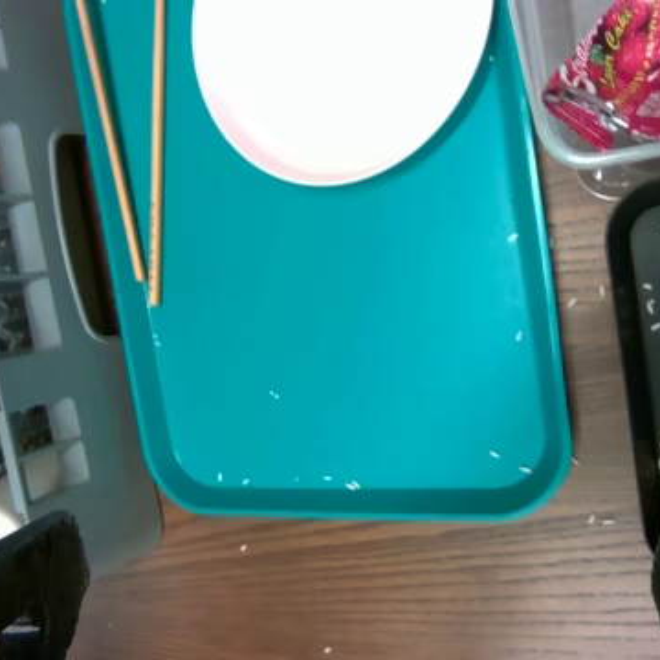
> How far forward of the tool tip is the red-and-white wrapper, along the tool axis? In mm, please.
About 159 mm.
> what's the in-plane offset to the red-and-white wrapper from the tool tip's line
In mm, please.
Right: 97 mm; up: 61 mm.
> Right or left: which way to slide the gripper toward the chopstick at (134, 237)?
Left.
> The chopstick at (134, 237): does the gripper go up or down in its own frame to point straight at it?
Down.
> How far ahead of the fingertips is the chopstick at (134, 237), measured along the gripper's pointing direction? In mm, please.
About 339 mm.
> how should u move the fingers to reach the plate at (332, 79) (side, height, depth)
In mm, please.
Left: 22 mm; up: 59 mm; forward: 306 mm.
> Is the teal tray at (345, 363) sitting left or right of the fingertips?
Left.
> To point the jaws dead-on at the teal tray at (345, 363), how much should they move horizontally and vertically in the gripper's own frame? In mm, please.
Left: 15 mm; down: 105 mm.
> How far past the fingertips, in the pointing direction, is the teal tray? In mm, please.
About 260 mm.
